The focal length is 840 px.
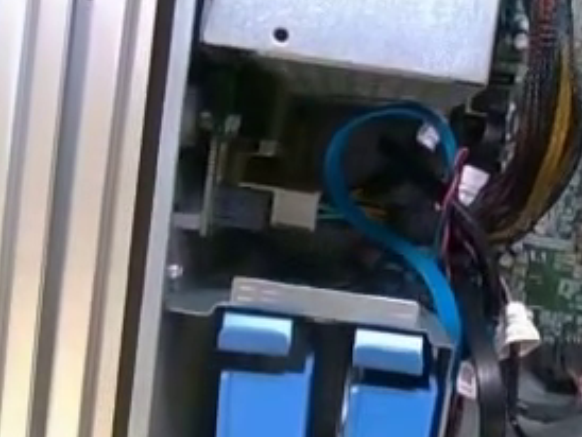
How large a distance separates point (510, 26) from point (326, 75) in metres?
0.13

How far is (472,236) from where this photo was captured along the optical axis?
0.25 m

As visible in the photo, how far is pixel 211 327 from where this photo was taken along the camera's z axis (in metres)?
0.21

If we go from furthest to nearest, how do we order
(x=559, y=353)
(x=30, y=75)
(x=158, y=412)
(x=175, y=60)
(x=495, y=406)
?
(x=30, y=75), (x=559, y=353), (x=495, y=406), (x=158, y=412), (x=175, y=60)

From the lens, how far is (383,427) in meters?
0.20

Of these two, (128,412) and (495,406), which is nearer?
(128,412)

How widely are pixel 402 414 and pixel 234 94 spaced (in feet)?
0.29

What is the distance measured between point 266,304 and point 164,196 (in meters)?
0.04

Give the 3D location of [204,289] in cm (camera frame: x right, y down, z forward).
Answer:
(-2.1, 1.8, 20.8)

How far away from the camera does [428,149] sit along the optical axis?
0.26 metres

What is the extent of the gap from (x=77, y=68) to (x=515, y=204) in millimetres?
190

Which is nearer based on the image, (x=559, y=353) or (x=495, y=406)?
(x=495, y=406)

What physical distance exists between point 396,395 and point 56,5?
234 mm

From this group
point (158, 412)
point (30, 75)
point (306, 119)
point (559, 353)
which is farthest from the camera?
point (30, 75)

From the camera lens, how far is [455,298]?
24.3cm

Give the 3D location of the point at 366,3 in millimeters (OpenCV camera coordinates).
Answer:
(16, -46, 182)

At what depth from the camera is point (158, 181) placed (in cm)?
18.4

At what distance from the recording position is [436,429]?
205 millimetres

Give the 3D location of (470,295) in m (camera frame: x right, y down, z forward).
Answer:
(0.054, 0.023, 0.247)

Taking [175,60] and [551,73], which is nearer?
[175,60]

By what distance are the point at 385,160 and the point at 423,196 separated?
0.83 inches

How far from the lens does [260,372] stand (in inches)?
7.77

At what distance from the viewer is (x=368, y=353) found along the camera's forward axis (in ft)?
0.63
